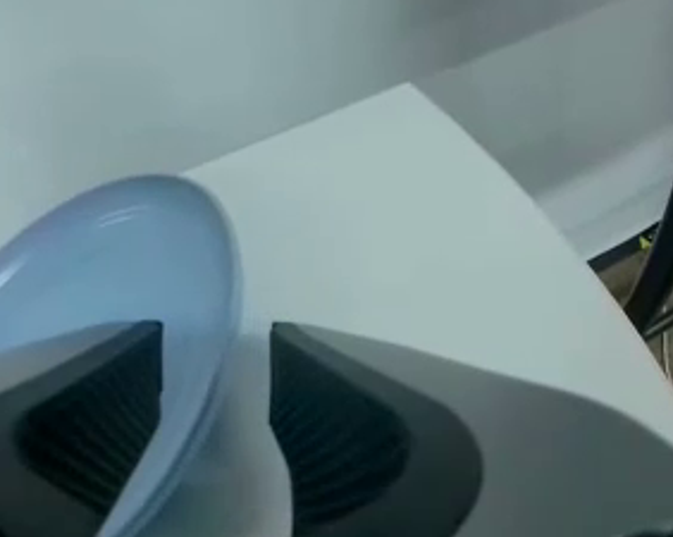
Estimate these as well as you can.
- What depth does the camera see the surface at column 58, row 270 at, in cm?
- It's roughly 20.5 cm from the lens.
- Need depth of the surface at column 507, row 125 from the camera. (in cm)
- About 51.2 cm.
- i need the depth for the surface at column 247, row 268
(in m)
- It's 0.190 m away.
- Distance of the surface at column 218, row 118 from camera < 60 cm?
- Yes
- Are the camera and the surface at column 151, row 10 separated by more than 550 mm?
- No
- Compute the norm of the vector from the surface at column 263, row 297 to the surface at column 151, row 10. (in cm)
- I'd say 35.7 cm.
